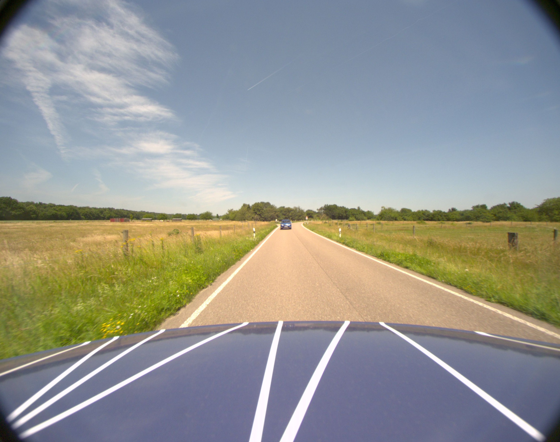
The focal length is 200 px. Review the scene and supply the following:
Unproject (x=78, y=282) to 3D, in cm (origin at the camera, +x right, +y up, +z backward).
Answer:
(-426, -124, -413)

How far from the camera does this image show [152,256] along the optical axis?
639 cm

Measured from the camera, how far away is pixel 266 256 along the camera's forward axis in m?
9.61

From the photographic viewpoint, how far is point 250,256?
9790mm

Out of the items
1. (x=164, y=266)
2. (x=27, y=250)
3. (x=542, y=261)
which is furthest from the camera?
(x=27, y=250)

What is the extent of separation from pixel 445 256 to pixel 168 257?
1215 cm

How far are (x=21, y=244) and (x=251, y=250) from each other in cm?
1598

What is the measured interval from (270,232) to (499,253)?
20377mm

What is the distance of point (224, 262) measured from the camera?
23.4ft

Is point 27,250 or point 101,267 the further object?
point 27,250

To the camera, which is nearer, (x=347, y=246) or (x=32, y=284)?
(x=32, y=284)

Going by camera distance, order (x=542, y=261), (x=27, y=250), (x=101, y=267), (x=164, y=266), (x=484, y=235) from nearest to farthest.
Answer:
(x=101, y=267) → (x=164, y=266) → (x=542, y=261) → (x=27, y=250) → (x=484, y=235)

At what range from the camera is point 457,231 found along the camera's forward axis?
32985 millimetres

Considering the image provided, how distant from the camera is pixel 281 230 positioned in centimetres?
2932

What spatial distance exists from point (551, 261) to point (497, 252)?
7.19ft

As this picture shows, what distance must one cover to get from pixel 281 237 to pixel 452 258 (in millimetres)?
13549

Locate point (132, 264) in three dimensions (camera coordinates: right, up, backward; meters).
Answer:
(-4.33, -1.22, -5.73)

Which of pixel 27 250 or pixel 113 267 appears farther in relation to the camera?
pixel 27 250

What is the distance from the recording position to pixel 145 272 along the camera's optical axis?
18.9ft

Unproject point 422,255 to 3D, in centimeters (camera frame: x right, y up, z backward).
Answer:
(734, -169, -1021)

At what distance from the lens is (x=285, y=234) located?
2206 cm

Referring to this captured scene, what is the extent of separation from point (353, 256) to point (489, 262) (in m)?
5.67

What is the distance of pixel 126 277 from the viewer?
4956 mm
